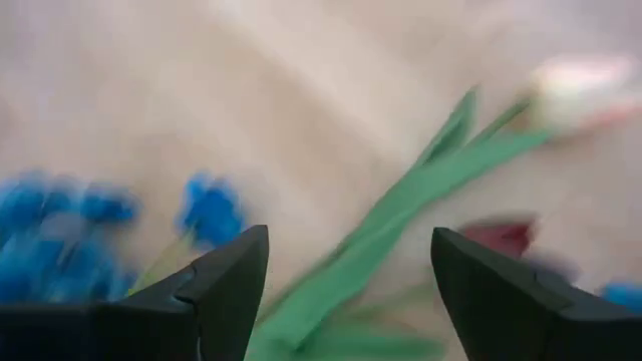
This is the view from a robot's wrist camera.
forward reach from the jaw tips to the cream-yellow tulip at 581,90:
0.057 metres.
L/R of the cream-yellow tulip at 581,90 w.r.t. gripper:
Right.
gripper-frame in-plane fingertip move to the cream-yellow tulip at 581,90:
Right 0.108 metres; up 0.043 metres.
